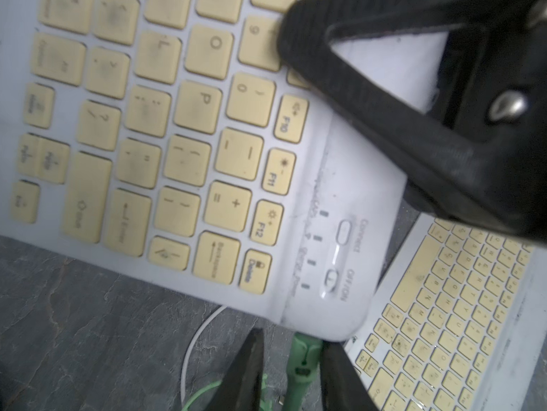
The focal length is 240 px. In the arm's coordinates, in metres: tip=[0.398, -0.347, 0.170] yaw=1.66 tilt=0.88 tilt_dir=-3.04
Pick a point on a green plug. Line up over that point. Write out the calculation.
Green plug: pixel (302, 369)
Where the gripper would land: (292, 335)
Gap right in the image ≈ 0.003 m
Gap up in the image ≈ -0.009 m
Image right, in the arm's axes = (cos(yaw), sin(yaw)) = (cos(1.66), sin(1.66)) = (-0.089, 0.996)
Image up, in the arm's axes = (-sin(yaw), cos(yaw)) = (-0.996, -0.089)
Move = gap right × image right + gap up × image up = 0.003 × (-0.089, 0.996) + (-0.009) × (-0.996, -0.089) = (0.009, 0.004) m
Goal = tip + move = (0.398, -0.347) + (0.009, 0.004) = (0.407, -0.343) m
Length of the move = √(0.009² + 0.004²) = 0.010 m
Lined up already (within 0.02 m)? 0.010 < 0.02, so yes
